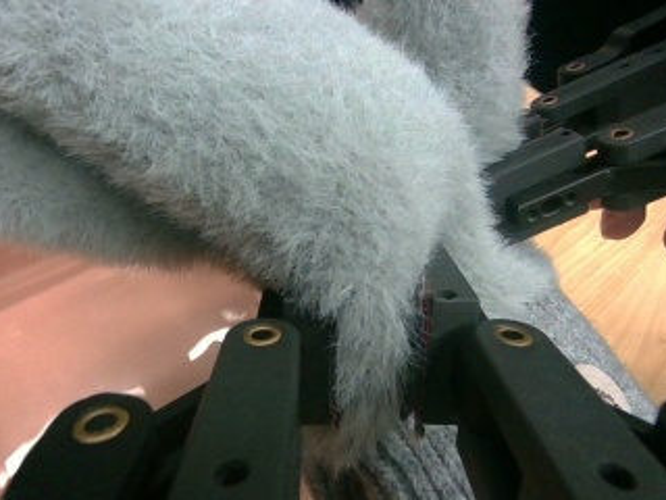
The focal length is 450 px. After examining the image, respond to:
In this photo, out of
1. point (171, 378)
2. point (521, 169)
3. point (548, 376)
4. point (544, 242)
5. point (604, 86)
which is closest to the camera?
point (548, 376)

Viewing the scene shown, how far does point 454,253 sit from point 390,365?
31 millimetres

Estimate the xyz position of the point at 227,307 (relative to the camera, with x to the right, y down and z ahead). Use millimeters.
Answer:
(-66, 36, 282)

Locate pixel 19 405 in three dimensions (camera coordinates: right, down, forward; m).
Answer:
(-0.155, 0.077, 0.216)

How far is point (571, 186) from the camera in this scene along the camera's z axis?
11.1cm

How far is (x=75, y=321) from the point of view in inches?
9.83

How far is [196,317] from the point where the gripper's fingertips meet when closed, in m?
0.184

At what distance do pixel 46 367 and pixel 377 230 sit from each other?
22.5 cm

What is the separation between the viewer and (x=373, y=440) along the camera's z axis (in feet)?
0.284

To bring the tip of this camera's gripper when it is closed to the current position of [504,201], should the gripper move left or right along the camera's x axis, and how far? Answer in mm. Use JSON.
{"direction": "right", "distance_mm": 40}

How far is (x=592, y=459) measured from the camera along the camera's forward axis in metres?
0.047

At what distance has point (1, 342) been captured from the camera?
232mm

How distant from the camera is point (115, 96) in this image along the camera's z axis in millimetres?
84

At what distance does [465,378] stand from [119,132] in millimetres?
73

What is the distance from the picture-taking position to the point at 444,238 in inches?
3.83

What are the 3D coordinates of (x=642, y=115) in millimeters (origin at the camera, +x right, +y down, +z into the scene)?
(76, -33, 113)

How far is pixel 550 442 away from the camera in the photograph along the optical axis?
49 millimetres

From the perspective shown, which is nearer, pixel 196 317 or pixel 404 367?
pixel 404 367

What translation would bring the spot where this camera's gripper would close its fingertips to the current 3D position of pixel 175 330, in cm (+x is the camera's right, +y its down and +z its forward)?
(-9.9, 4.0, 14.9)

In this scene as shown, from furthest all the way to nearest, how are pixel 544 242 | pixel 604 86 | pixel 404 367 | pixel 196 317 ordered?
pixel 544 242, pixel 196 317, pixel 604 86, pixel 404 367

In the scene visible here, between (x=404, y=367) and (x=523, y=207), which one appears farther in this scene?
(x=523, y=207)

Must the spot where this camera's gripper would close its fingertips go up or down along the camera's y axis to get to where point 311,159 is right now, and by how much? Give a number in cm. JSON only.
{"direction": "up", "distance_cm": 2.5}

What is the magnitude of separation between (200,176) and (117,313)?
0.692ft

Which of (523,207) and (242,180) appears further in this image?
(523,207)

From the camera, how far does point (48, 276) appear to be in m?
0.261

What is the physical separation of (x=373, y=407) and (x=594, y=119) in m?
0.119

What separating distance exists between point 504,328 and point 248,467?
45 millimetres
